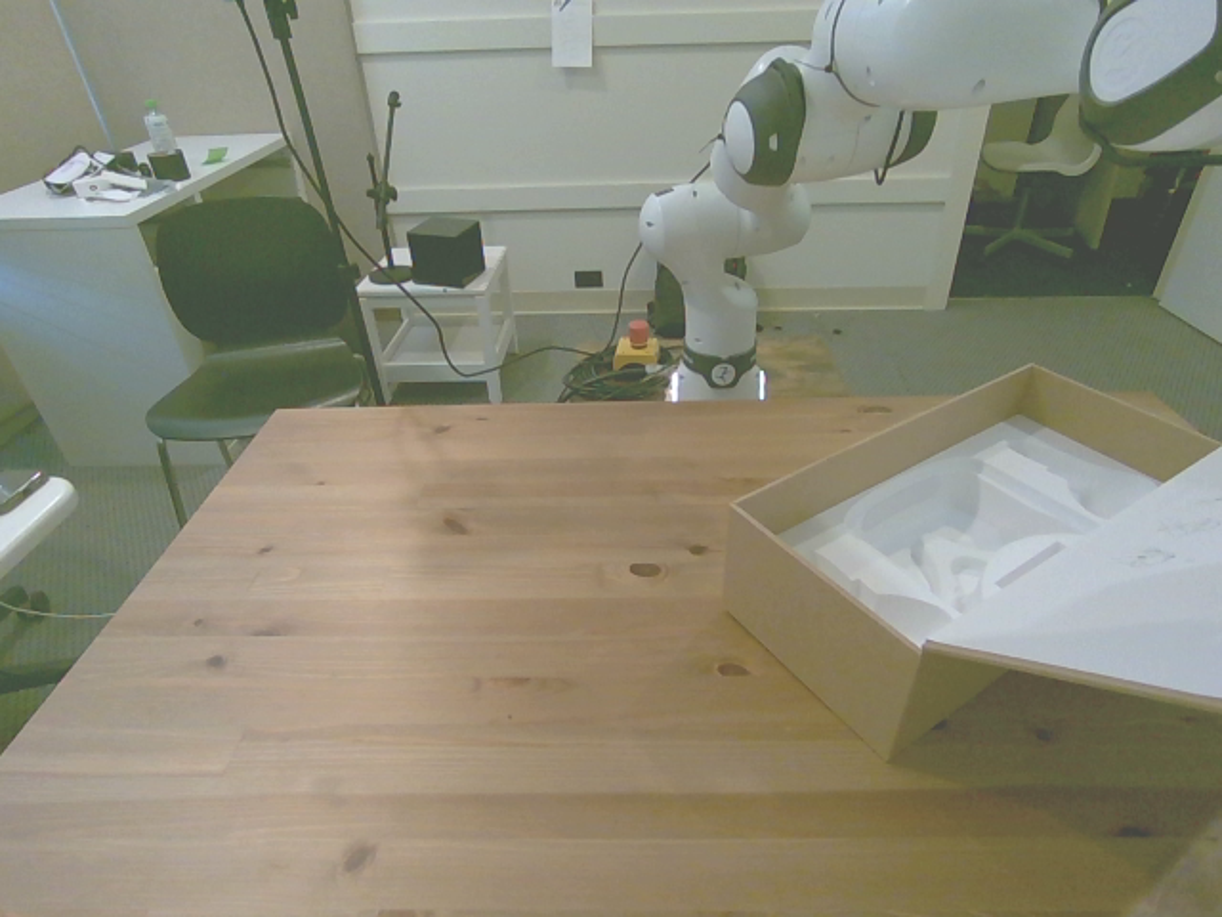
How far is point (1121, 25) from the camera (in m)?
0.392
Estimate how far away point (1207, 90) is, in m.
0.366
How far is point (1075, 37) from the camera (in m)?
0.538
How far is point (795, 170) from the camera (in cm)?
74.6
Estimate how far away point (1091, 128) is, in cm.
43.1
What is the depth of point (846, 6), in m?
0.626
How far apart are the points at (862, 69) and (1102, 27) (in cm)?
23.5
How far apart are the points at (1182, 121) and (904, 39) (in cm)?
24.0
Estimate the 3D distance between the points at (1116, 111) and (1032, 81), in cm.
19.1
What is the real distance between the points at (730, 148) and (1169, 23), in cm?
43.1
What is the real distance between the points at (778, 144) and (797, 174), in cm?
4.9
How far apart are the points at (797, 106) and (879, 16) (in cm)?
11.7
